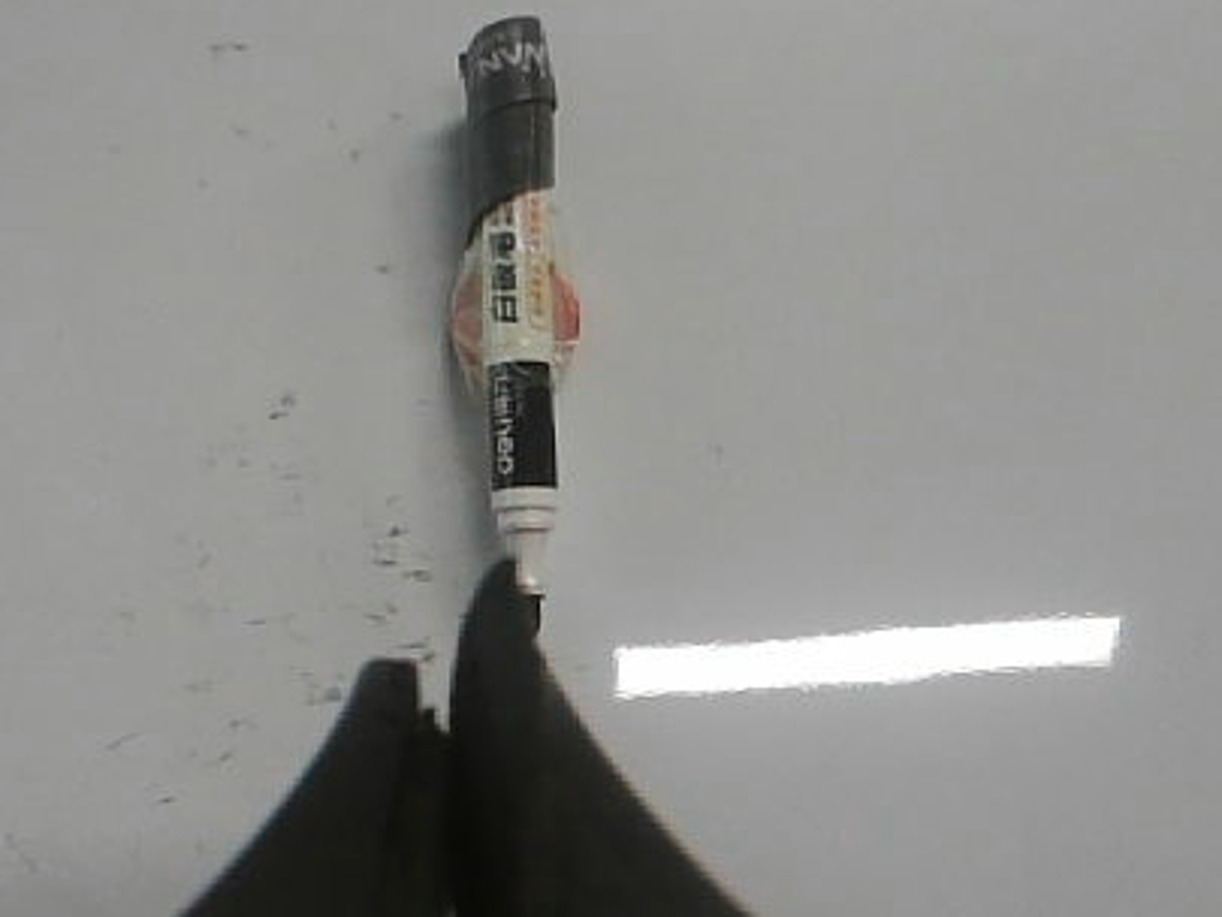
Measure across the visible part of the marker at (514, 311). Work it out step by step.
Real size ≈ 12.2 cm
Opposite edges: (514, 19), (514, 562)
Size in pixels = 562 − 19 = 543 px
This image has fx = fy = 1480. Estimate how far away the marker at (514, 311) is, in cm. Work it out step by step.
Depth = focal length × real size ÷ size in pixels = 1480 × 12.2 ÷ 543 = 33.3 cm
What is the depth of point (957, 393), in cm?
34.3
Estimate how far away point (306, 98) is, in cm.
36.3
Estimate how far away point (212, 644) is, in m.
0.335
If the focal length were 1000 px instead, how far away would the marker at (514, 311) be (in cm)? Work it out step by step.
Depth = focal length × real size ÷ size in pixels = 1000 × 12.2 ÷ 543 = 22.5 cm
